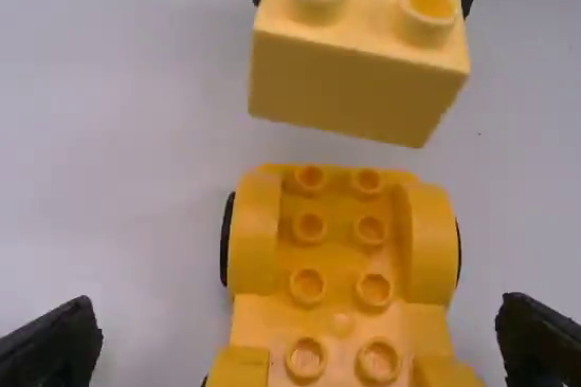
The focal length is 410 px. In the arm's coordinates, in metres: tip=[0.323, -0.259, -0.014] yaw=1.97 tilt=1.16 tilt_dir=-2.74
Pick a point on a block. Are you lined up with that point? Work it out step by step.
Block: at (357, 42)
Where the gripper would land if it went straight down: (299, 318)
Error right in the picture ≈ 0.010 m
Error up in the picture ≈ 0.018 m
Picture right, in the arm's axes = (cos(yaw), sin(yaw)) = (cos(1.97), sin(1.97)) = (-0.389, 0.921)
Picture up, in the arm's axes = (-sin(yaw), cos(yaw)) = (-0.921, -0.389)
Move = error right × picture right + error up × picture up = 0.010 × (-0.389, 0.921) + 0.018 × (-0.921, -0.389) = (-0.020, 0.002) m
Target = tip + move = (0.323, -0.259) + (-0.020, 0.002) = (0.303, -0.257) m
Length of the move = √((-0.020)² + 0.002²) = 0.02010 m
Lined up (within 0.02 m)? 0.02010 ≥ 0.02, so no
